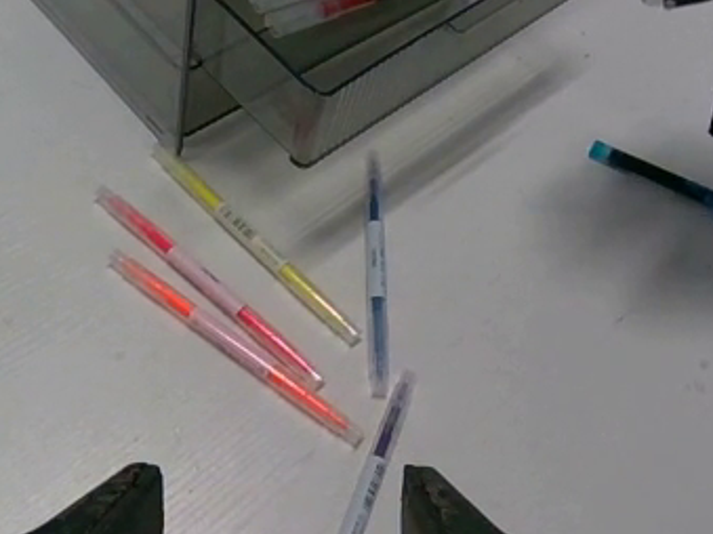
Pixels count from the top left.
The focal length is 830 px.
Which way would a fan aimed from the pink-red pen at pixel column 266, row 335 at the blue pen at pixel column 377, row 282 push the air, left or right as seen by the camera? Right
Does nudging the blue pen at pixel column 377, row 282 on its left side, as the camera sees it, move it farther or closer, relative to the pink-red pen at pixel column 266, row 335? Farther
